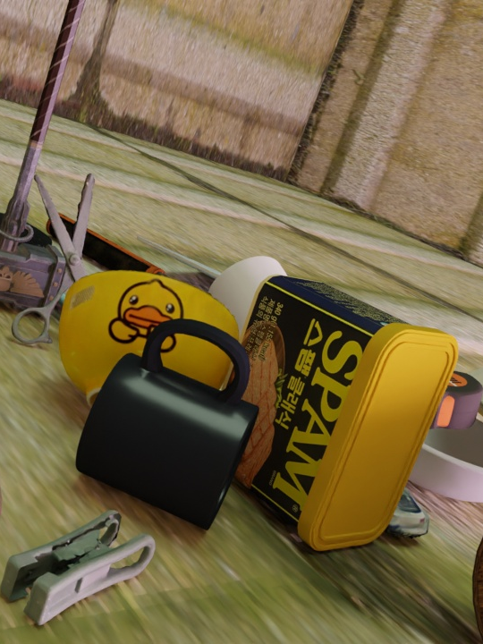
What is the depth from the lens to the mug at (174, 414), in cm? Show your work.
Edge pixels: (214, 326), (136, 497)
Physical size across the view ≈ 10.1 cm
Size in the image = √((214 - 136)² + (497 - 326)²) = 188 px
Focal length ≈ 820 px
Distance = focal length × physical size / size in the image = 820 × 10.1 / 188 = 44.1 cm
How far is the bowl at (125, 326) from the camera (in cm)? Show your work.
Edge pixels: (59, 335), (239, 335)
Physical size across the view ≈ 11.6 cm
Size in the image = 239 - 59 = 180 px
Distance = focal length × physical size / size in the image = 820 × 11.6 / 180 = 52.8 cm
